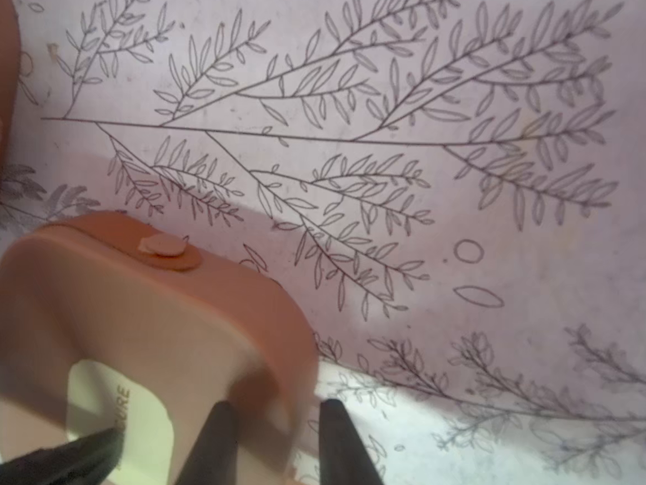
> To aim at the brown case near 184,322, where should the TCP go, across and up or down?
Left: 2.4 cm; up: 2.1 cm
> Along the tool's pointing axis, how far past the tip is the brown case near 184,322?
1.2 cm
